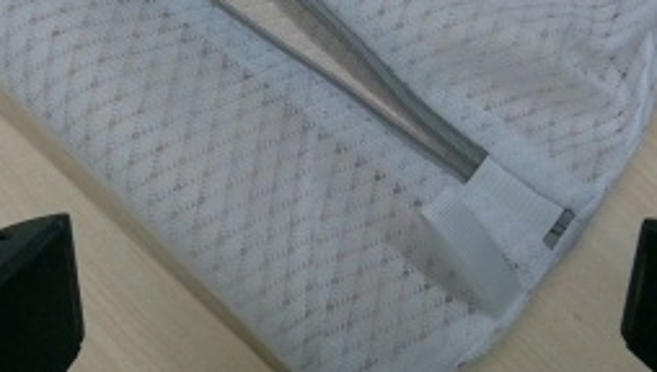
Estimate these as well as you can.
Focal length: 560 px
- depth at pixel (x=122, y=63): 16.0 centimetres
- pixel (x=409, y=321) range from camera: 14.6 centimetres
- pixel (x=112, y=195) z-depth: 15.4 centimetres
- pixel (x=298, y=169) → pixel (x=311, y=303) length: 3.6 centimetres
